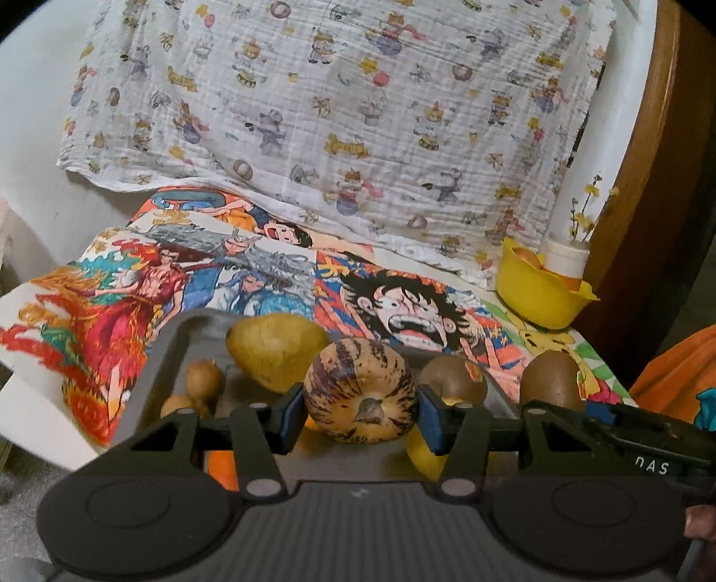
**What distance is pixel column 228, row 144 from the camera at in cm? Just the number.**
45.7

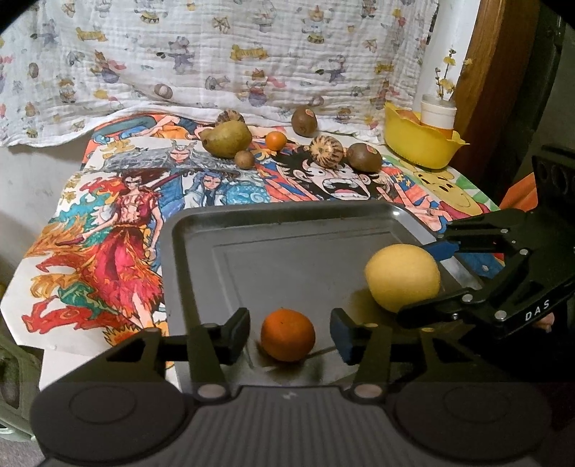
**What distance is pixel column 260, row 351 from the camera at in cm? Just the number.**
16.6

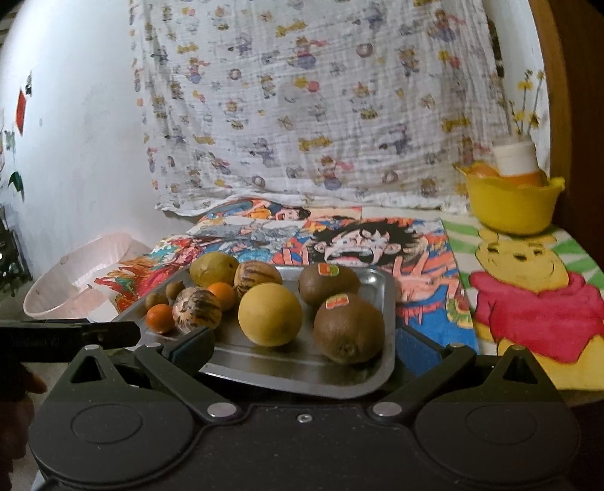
**What distance is pixel column 185, row 312 from the camera at in cm? Just the number.**
24.8

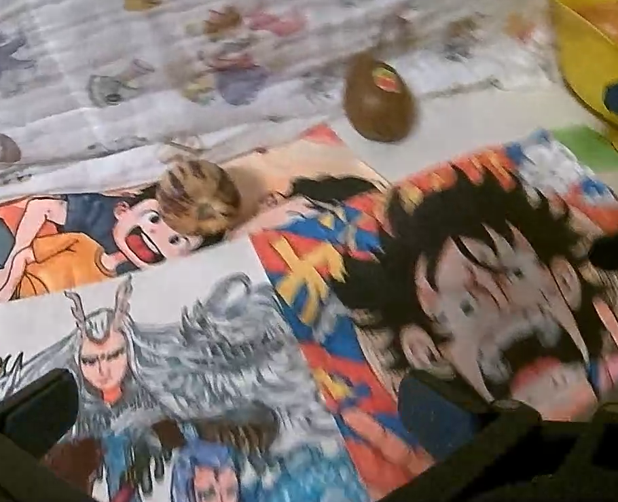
**What distance is pixel column 517, row 37 from the camera at in cm? Just the number.**
44.6

